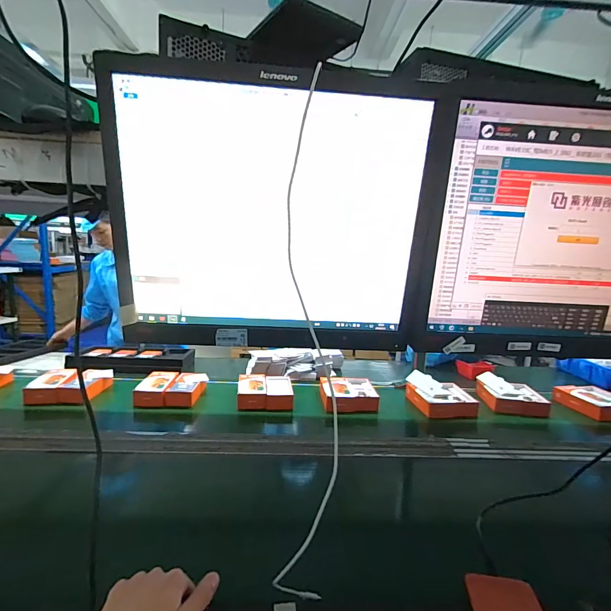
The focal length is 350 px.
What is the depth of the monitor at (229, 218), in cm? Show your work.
Edge pixels: (107, 198), (446, 198)
Real size ≈ 40.3 cm
Apparent size = 446 − 107 = 339 px
Depth = focal length × real size / apparent size = 350 × 40.3 / 339 = 41.6 cm
